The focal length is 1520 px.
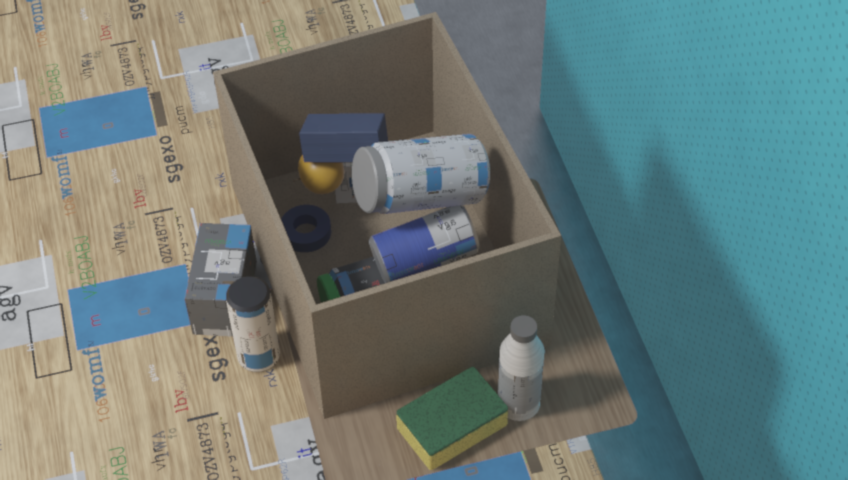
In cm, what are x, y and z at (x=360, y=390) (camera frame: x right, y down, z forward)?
(-7.6, 18.1, 182.4)

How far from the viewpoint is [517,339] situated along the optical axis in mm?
1726

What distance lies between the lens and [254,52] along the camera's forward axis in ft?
7.353

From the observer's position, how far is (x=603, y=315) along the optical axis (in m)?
2.822

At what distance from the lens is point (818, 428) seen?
6.741 ft

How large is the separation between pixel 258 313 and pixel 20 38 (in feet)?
2.413

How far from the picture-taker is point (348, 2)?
7.566 feet

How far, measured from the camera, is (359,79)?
200.0cm

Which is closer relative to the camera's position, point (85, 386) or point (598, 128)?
point (85, 386)

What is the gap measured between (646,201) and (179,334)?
0.969 metres

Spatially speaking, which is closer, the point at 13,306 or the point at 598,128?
the point at 13,306

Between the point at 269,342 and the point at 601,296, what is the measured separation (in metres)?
1.129

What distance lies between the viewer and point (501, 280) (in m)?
1.758

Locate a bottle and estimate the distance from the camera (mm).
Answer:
(521, 369), 1751 mm

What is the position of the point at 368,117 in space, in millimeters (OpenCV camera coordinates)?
(-70, -155, 1916)

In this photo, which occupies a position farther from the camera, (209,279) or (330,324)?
(209,279)

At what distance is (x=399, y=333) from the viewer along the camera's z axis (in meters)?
1.763

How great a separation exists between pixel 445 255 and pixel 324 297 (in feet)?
0.554
